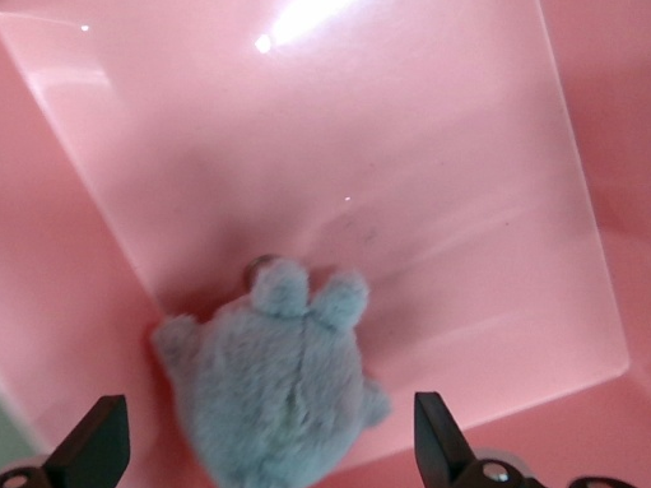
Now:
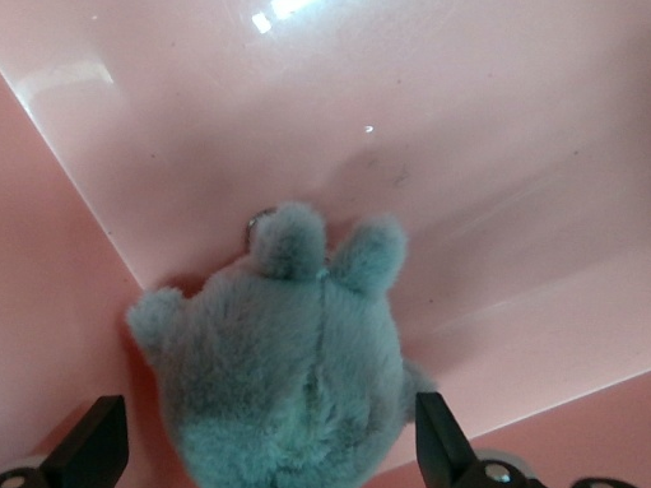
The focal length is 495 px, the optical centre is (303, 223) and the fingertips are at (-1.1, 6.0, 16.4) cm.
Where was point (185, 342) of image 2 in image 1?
[198, 360]
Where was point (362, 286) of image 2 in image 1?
[333, 324]
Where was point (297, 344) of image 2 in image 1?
[283, 366]
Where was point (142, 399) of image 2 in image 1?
[161, 400]
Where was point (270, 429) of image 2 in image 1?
[260, 428]
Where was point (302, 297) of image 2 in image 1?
[288, 331]
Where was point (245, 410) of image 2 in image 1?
[242, 414]
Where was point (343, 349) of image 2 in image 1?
[316, 371]
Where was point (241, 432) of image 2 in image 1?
[238, 430]
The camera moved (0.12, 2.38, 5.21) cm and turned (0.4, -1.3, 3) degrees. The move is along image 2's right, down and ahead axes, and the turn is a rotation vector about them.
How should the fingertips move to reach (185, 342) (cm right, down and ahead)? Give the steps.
Match in image 1: (198, 360)
Lens distortion: small
Without the rotation = (198, 360) rotated by (-0.4, 1.3, -3) degrees = (217, 368)
Disparity in x = 217 - 185 = 32 px
Pixels from centre = 217 - 303 = -86 px
Depth = (focal length * move right - pixels from centre * move ahead) / disparity = (495 * 0.12 - (-86) * 5.21) / 32 = (59.4 - (-448.06)) / 32 = 507.46 / 32 = 15.9 cm
Right of the camera = (x - centre x) * depth / focal length = (185 - 303) * 15.9 / 495 = -3.8 cm
Down from the camera = (y - centre y) * depth / focal length = (342 - 223) * 15.9 / 495 = 3.8 cm
From the fingertips = (right, down, depth) - fingertips = (-3.8, 3.8, 15.9) - (-1.1, 6.0, 16.4) = (-2.7, -2.2, -0.5) cm
Between the fingers? no
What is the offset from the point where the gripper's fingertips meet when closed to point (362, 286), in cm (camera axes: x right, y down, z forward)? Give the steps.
Match in image 1: (333, 324)
Lens distortion: small
Without the rotation = (333, 324) rotated by (-0.4, 1.3, -3) degrees = (350, 326)
Disparity in y = 326 - 286 = 40 px
Pixels from centre = 326 - 223 = 103 px
Depth = (focal length * move down - pixels from centre * move ahead) / disparity = (495 * 2.38 - 103 * 5.21) / 40 = (1178.1 - 536.63) / 40 = 641.47 / 40 = 16.0 cm
Right of the camera = (x - centre x) * depth / focal length = (362 - 303) * 16.0 / 495 = 1.9 cm
Down from the camera = (y - centre y) * depth / focal length = (286 - 223) * 16.0 / 495 = 2.0 cm
From the fingertips = (right, down, depth) - fingertips = (1.9, 2.0, 16.0) - (-1.1, 6.0, 16.4) = (3.0, -4.0, -0.4) cm
Between the fingers? no
